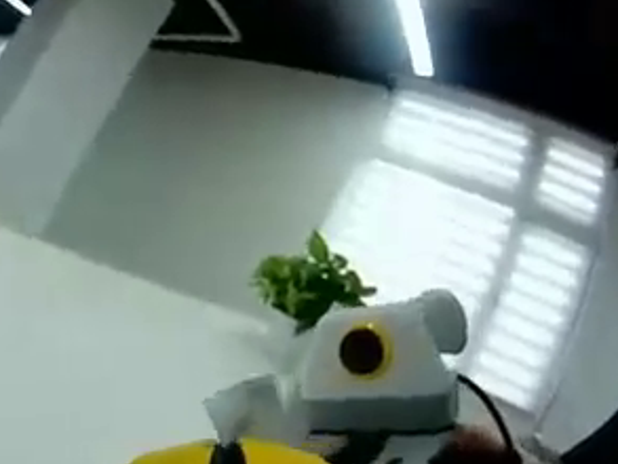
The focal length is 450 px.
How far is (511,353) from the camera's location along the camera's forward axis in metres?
2.405

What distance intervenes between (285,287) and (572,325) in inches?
79.02

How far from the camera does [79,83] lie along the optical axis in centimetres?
259.8

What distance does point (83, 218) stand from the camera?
3.509 meters

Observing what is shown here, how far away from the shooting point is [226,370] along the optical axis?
0.798 m

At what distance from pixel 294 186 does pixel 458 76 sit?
1456 millimetres

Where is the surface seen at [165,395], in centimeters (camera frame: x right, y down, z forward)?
(-17.0, 20.1, 50.2)

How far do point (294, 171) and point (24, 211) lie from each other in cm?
188.9

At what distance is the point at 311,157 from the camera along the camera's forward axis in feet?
10.249

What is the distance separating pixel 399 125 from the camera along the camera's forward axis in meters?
3.031

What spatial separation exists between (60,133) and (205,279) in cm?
143.0

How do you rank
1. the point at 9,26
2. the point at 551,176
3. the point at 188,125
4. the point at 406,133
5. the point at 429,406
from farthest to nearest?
the point at 9,26 > the point at 188,125 > the point at 406,133 > the point at 551,176 > the point at 429,406

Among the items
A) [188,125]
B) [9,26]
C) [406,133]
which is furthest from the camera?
[9,26]

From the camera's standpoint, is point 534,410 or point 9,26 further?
point 9,26

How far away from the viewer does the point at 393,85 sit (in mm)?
3140

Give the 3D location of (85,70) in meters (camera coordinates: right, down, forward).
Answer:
(-1.464, -1.111, 2.606)

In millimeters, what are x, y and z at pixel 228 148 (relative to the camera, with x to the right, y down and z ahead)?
(-599, -635, 3330)

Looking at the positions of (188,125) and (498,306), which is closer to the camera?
(498,306)

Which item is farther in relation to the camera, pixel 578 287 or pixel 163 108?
pixel 163 108

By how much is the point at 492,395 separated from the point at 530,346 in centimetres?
35.9

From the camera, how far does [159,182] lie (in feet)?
11.152

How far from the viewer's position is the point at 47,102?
2443mm

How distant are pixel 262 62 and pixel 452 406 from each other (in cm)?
366.7
